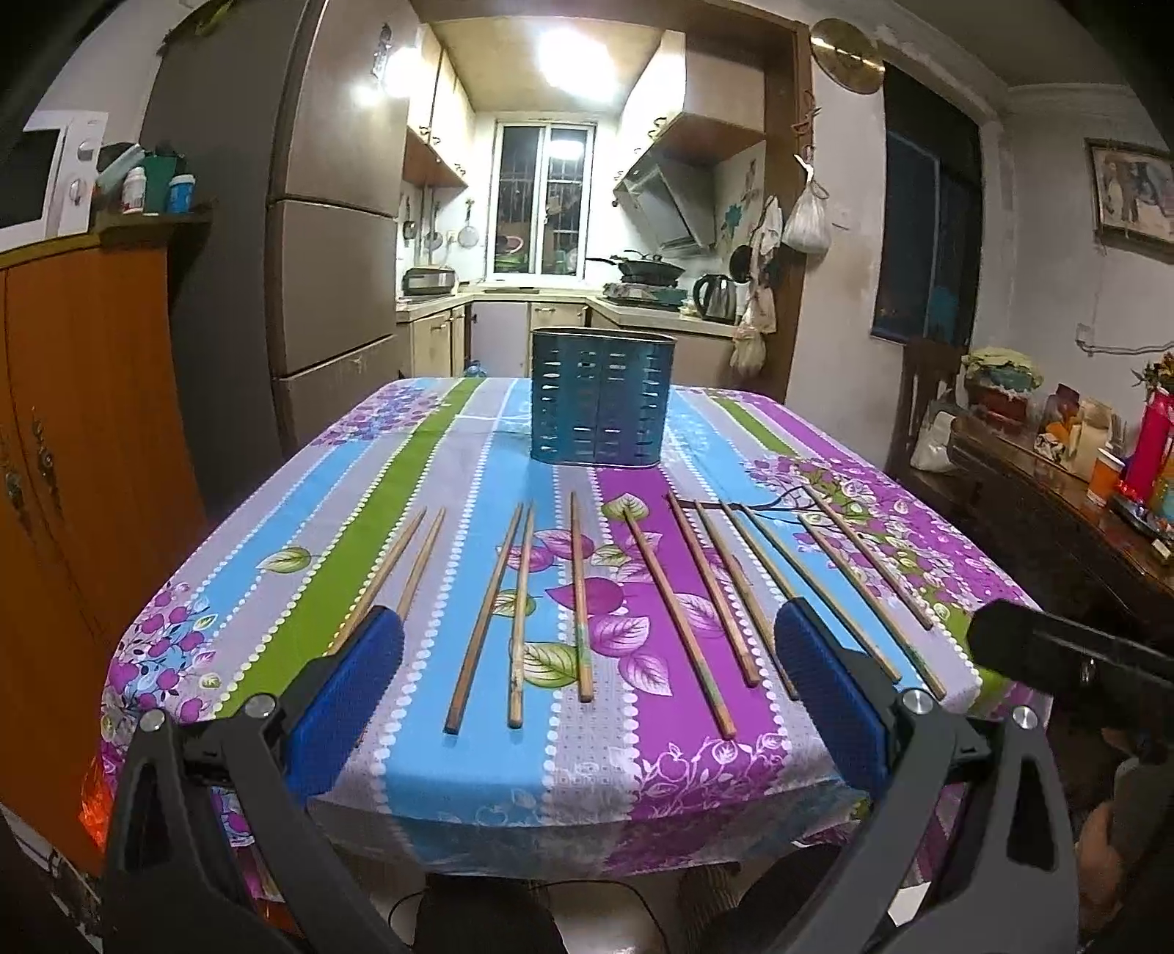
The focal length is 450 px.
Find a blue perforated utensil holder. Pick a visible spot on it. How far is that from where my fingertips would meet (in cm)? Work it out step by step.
Where the fingertips would meet: at (588, 603), depth ≈ 13.1 cm
Blue perforated utensil holder: at (600, 398), depth ≈ 46.0 cm
Forward = object depth − fingertip depth = 46.0 − 13.1 = 32.9 cm
Right of the fingertips ≈ 1.2 cm
Down from the fingertips ≈ -12.4 cm
Total distance = √(forward² + right² + down²) = √(32.9² + 1.2² + (-12.4)²) = 35.2 cm
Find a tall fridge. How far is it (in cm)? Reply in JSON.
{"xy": [322, 243], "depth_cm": 70.6}
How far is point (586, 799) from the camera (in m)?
0.170
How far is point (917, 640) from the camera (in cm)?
24.8
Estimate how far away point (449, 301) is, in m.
2.161
